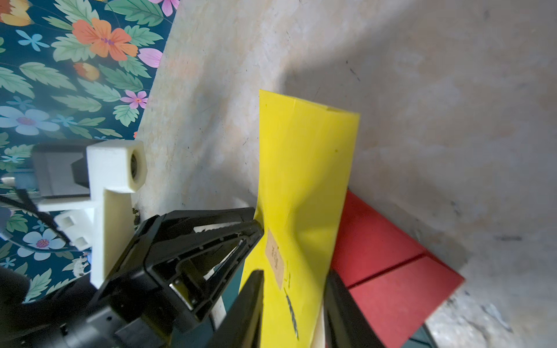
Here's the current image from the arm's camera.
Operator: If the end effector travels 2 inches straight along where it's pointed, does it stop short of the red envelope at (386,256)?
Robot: No.
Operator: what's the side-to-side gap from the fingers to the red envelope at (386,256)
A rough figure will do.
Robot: Right: 2 inches.
